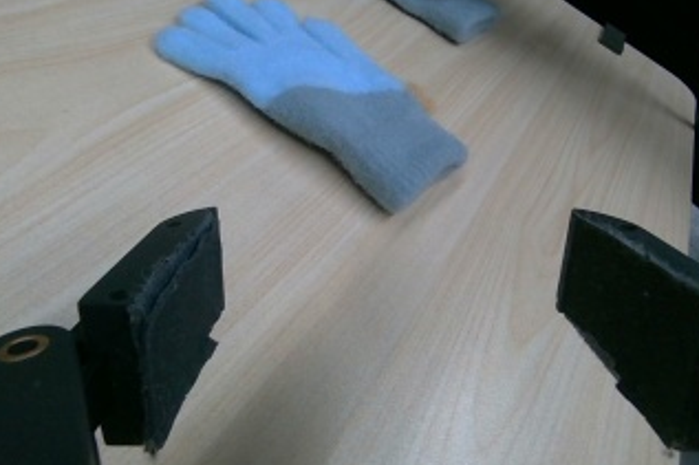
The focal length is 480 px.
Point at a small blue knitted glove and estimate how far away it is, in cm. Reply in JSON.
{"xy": [289, 62], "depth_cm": 20.2}
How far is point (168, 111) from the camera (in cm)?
17.7
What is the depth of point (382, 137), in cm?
18.5
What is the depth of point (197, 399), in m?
0.122
